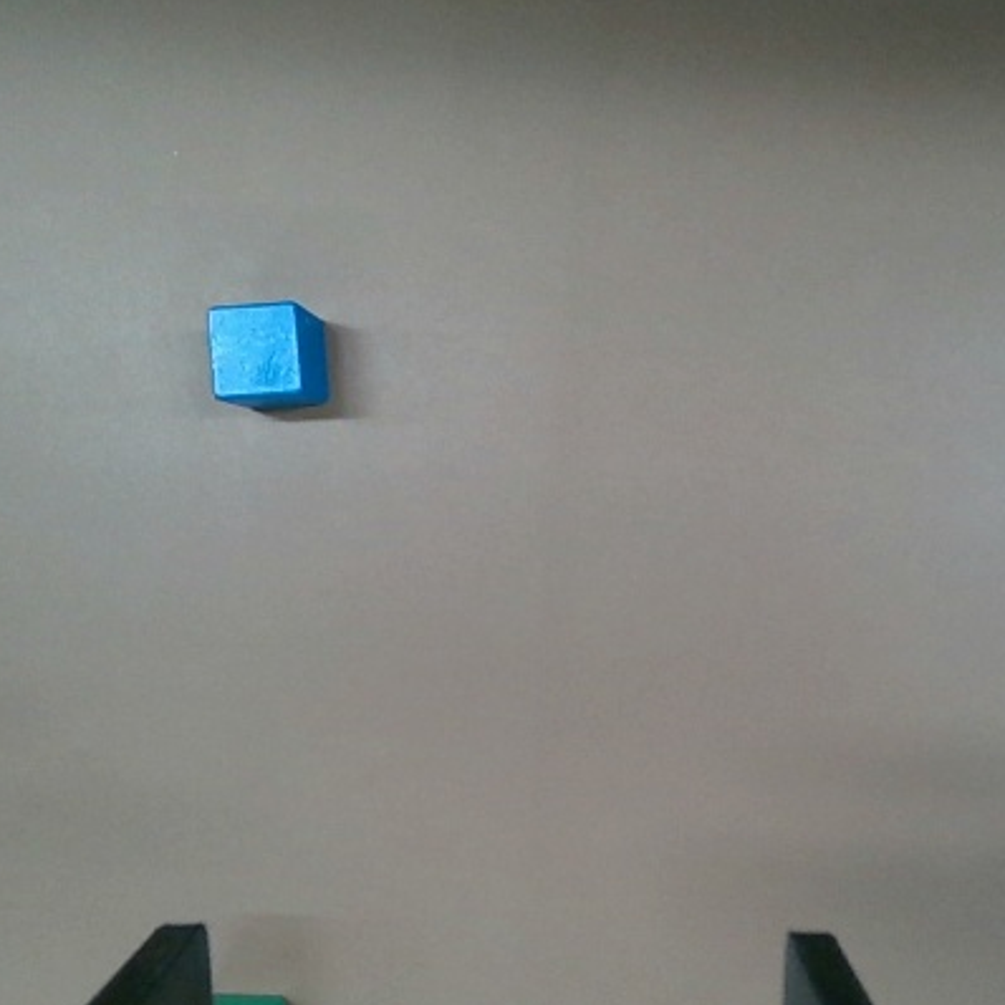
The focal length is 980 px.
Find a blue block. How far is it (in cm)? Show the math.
Location: (266, 344)
Edges: (212, 360), (323, 352)
Span in pixels = √((323 - 212)² + (360 - 352)²) = 111 px
Physical span ≈ 5.9 cm
Depth = focal length · physical span / span in pixels = 980 · 5.9 / 111 = 52.1 cm
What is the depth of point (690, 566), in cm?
56.9
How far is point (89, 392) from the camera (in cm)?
57.5
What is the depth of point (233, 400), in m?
0.531
